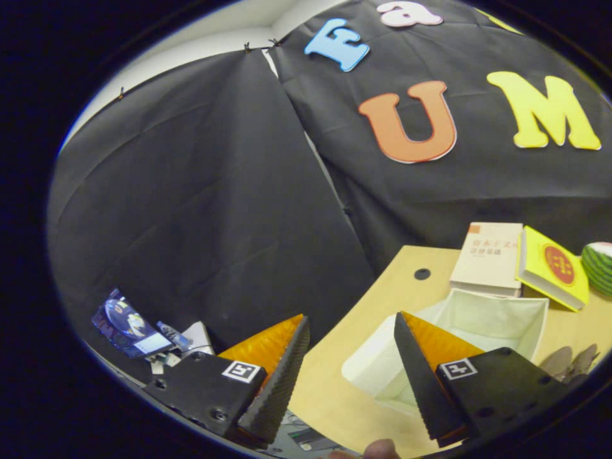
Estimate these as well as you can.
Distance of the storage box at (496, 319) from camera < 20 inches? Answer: Yes.
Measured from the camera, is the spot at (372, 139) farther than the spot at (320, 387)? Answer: Yes.
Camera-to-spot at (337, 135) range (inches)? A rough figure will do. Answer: 32 inches.
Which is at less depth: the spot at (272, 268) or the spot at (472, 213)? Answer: The spot at (472, 213).
